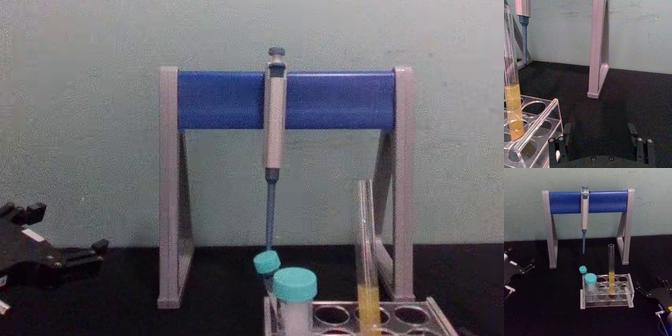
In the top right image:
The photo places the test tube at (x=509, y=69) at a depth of 176 mm.
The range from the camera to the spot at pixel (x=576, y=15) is 407 mm.
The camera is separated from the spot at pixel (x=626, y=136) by 220 mm.
